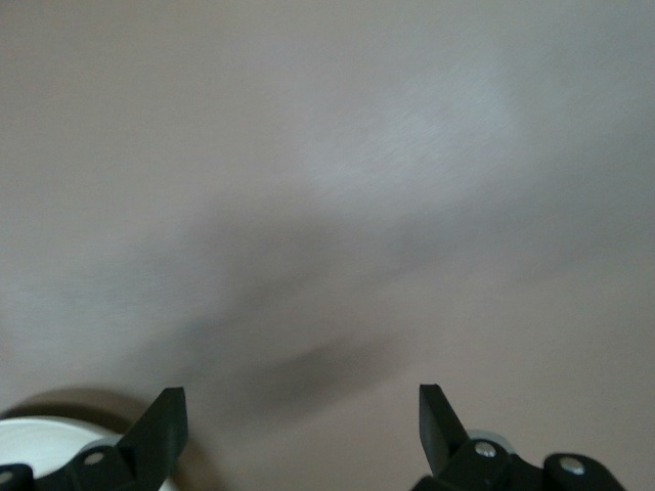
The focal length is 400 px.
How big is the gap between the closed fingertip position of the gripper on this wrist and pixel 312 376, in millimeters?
107

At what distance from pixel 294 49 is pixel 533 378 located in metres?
0.26

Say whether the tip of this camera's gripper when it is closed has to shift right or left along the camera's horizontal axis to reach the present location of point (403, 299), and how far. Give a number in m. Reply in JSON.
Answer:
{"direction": "right", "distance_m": 0.059}

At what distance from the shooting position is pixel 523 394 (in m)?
0.26

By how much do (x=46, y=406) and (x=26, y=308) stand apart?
0.235ft

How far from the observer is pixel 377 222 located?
25.3 cm

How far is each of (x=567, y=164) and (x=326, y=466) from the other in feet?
0.84

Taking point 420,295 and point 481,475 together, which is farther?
point 420,295

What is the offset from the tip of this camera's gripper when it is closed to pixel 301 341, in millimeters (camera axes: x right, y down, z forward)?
(-8, 3, 101)

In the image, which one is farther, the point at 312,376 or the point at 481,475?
the point at 312,376

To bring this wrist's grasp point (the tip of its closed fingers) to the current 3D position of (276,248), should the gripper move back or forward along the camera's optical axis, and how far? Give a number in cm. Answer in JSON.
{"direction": "forward", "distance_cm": 9.4}

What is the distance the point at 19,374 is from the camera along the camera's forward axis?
275mm

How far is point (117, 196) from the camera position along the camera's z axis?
0.26 metres

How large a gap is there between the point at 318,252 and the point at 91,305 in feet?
0.52

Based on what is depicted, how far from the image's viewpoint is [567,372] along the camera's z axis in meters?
0.26

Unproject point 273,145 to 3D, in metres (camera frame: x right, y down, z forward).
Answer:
(-0.036, -0.064, 0.250)

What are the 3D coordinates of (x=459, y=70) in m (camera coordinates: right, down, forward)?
(0.079, -0.108, 0.240)

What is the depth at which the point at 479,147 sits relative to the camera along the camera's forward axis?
0.803ft

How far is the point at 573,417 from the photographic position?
0.26 m

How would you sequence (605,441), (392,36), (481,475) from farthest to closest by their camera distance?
(605,441)
(392,36)
(481,475)

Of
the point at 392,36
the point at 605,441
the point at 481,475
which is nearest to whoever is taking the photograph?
the point at 481,475

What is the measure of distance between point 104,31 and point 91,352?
212mm

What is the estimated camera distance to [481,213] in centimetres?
24.9

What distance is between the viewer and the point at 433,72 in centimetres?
24.1

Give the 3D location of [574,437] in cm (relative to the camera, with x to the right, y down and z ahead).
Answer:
(16.4, 12.8, 26.4)

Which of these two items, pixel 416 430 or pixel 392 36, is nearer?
pixel 392 36

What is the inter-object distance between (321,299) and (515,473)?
17.1cm
